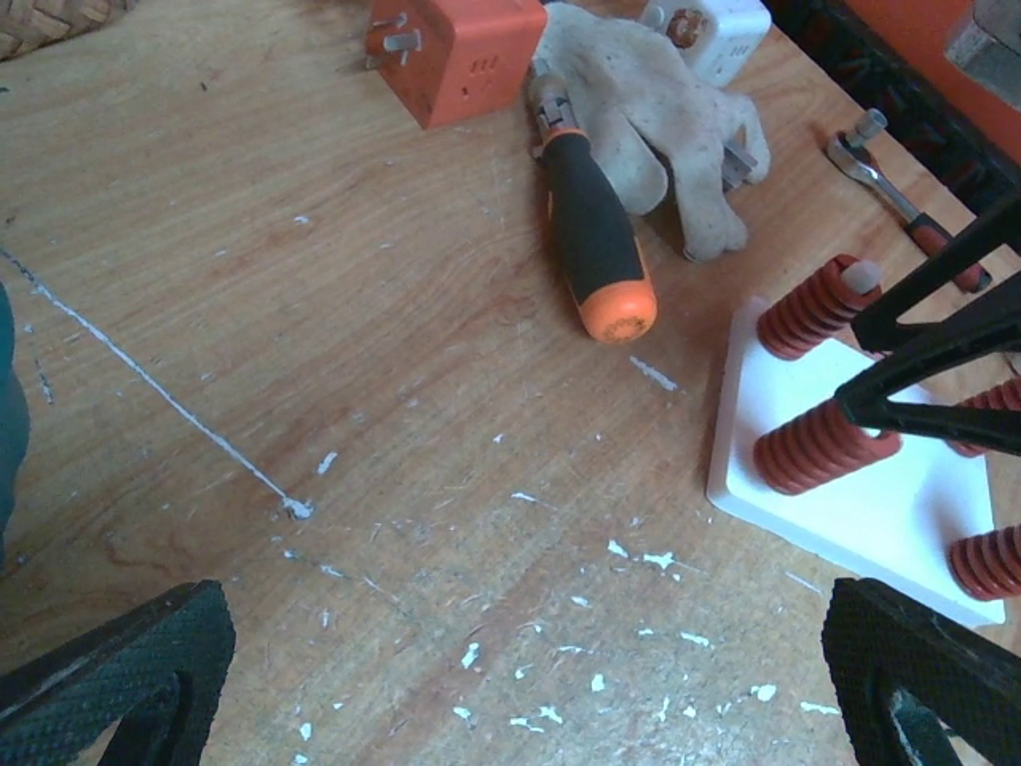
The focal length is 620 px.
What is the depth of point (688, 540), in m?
0.268
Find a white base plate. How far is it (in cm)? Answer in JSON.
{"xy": [884, 522], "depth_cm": 29.2}
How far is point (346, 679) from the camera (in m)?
0.199
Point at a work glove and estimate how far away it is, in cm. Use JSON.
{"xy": [640, 102], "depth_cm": 33.5}
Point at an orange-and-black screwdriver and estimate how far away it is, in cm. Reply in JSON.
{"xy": [600, 254], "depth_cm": 27.5}
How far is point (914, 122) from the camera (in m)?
0.538
